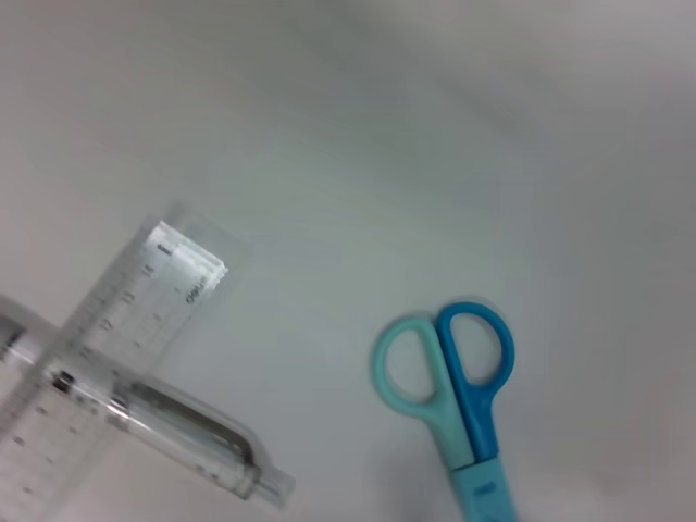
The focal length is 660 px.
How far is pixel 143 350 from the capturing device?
8.01 inches

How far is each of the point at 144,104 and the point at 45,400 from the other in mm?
104

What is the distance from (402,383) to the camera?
235 millimetres

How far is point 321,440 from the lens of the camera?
223 millimetres

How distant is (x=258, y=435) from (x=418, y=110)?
138 millimetres

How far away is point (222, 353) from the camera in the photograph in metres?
0.22

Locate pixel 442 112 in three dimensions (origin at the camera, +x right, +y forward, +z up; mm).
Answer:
(35, 265, 60)

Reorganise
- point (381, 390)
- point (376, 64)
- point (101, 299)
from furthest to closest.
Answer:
point (376, 64), point (381, 390), point (101, 299)

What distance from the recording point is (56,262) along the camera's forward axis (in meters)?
0.21

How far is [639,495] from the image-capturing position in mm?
251

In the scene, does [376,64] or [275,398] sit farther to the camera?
[376,64]

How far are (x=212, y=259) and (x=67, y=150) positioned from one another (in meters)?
0.06

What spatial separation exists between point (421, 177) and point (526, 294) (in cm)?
6.1

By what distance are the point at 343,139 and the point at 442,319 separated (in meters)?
0.08

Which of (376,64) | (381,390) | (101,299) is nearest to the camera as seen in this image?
(101,299)

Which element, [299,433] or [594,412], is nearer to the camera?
[299,433]

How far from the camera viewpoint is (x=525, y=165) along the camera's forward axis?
27.0cm

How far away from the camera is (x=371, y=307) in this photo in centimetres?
23.8

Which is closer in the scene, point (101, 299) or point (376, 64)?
point (101, 299)

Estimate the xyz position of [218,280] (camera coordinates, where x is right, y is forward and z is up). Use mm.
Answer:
(-45, 214, -6)

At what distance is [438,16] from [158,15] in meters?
0.11

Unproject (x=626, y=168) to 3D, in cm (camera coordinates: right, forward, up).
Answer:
(11.6, 28.3, 4.0)

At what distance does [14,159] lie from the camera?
0.22m
